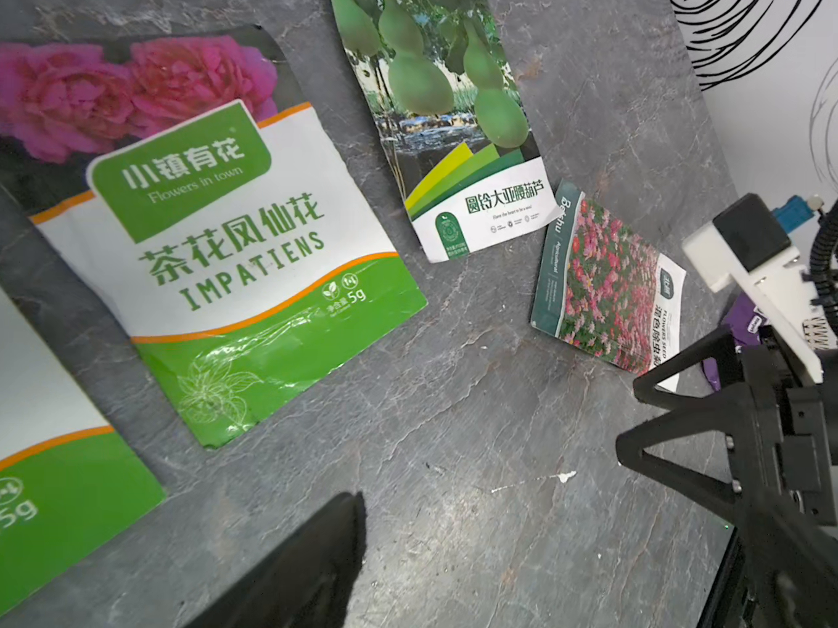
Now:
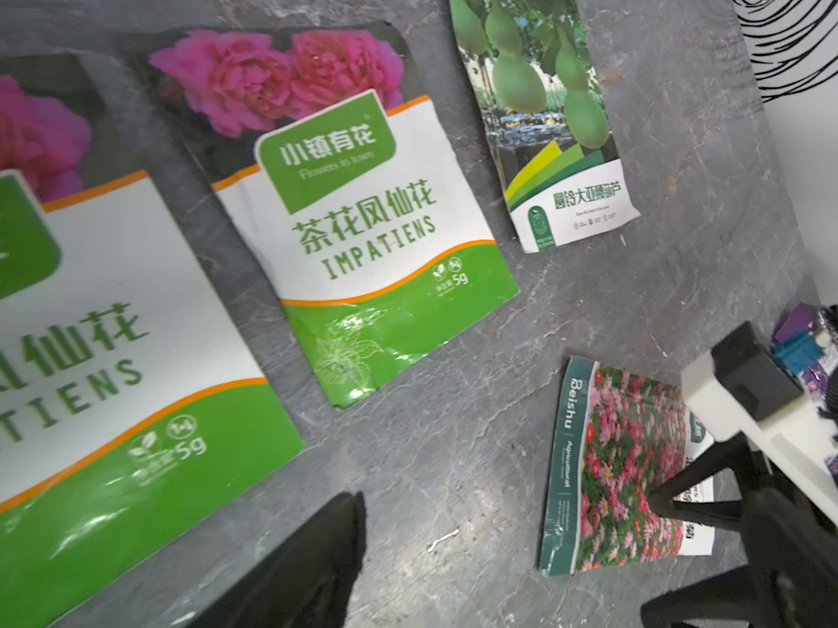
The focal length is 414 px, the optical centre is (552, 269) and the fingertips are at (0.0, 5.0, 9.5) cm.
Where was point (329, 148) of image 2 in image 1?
[186, 166]
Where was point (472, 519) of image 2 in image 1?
[381, 547]
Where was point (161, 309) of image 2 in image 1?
out of view
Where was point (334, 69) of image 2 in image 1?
[188, 80]
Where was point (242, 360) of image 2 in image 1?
[80, 409]
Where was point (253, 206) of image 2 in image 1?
[86, 238]
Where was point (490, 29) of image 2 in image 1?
[384, 28]
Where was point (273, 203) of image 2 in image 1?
[113, 232]
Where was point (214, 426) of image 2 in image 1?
[46, 486]
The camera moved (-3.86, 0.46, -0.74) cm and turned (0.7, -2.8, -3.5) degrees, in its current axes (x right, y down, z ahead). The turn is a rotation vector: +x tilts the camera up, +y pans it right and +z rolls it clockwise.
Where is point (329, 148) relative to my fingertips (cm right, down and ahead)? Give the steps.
In image 1: (186, 166)
Lens distortion: small
Without the rotation = (186, 166) rotated by (-0.7, 2.8, 3.5) degrees = (228, 155)
Shift in x = 228 − 329 = -101 px
Pixels from centre = 228 − 552 = -324 px
Depth = (focal length × move right − pixels from centre × move ahead) ÷ shift = (414 × (-3.86) − (-324) × (-0.74)) ÷ (-101) = (-1598.04 − 239.76) ÷ (-101) = -1837.8 ÷ (-101) = 18.2 cm
Right of the camera ≈ -9.8 cm
Down from the camera ≈ -5.0 cm
From the fingertips = (right, down, depth) − fingertips = (-9.8, -5.0, 18.2) − (0.0, 5.0, 9.5) = (-9.8, -10.0, 8.7) cm
If I closed now, would that point be between the fingertips? no
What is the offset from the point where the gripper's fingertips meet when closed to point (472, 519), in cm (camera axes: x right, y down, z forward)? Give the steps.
In image 1: (381, 547)
Lens distortion: small
Without the rotation = (381, 547) rotated by (-0.7, 2.8, 3.5) degrees = (386, 539)
Shift in x = 386 − 472 = -86 px
Pixels from centre = 386 − 552 = -166 px
Depth = (focal length × move right − pixels from centre × move ahead) ÷ shift = (414 × (-3.86) − (-166) × (-0.74)) ÷ (-86) = (-1598.04 − 122.84) ÷ (-86) = -1720.88 ÷ (-86) = 20.0 cm
Right of the camera ≈ -3.8 cm
Down from the camera ≈ 11.3 cm
From the fingertips = (right, down, depth) − fingertips = (-3.8, 11.3, 20.0) − (0.0, 5.0, 9.5) = (-3.8, 6.3, 10.5) cm
If I closed now, would that point be between the fingertips? no
